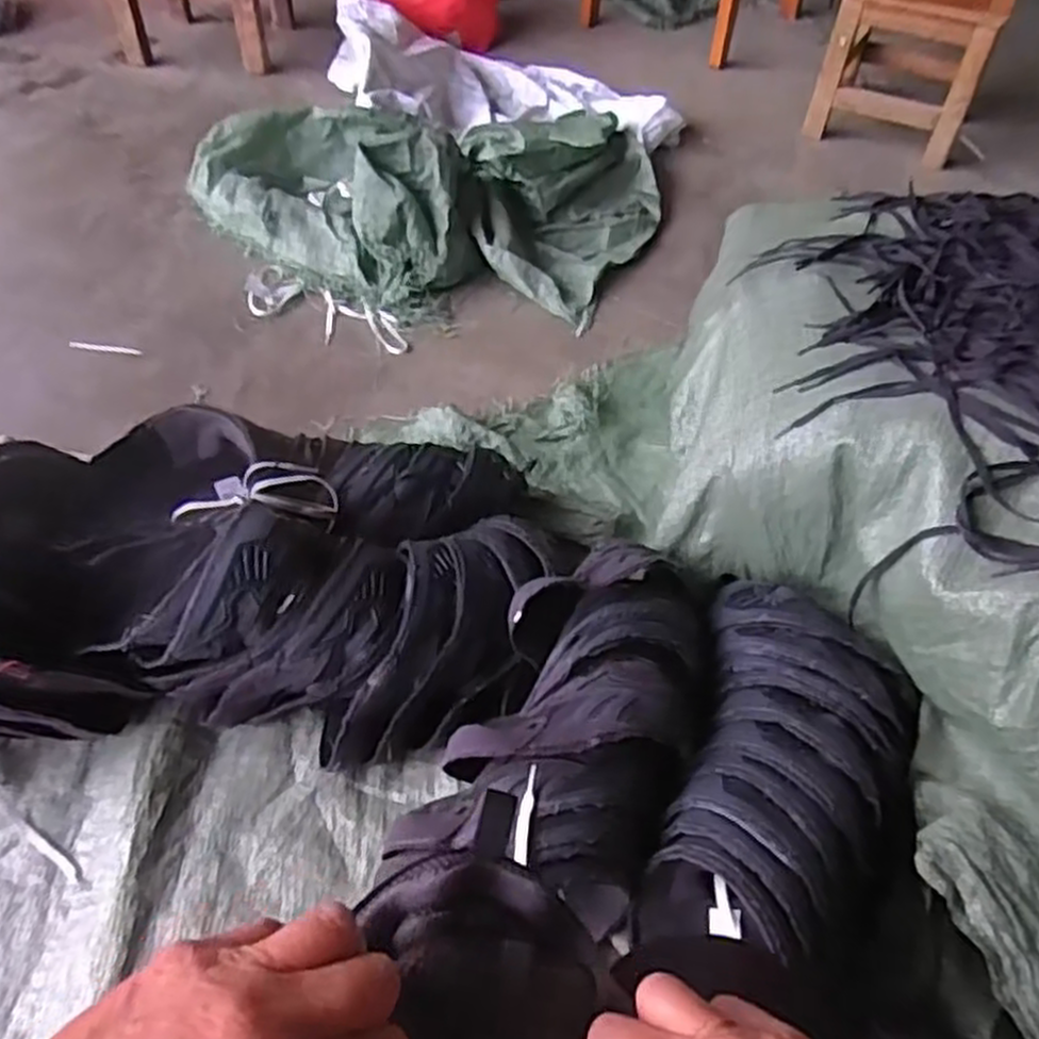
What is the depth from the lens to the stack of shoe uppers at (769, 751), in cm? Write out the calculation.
Opposite edges: (805, 593), (720, 939)
Real size across the view ~ 30.5 cm
Apparent size = sqrt((805 - 720)**2 + (939 - 593)**2) = 356 px
Focal length ~ 840 px
Depth = focal length * real size / apparent size = 840 * 30.5 / 356 = 72.0 cm
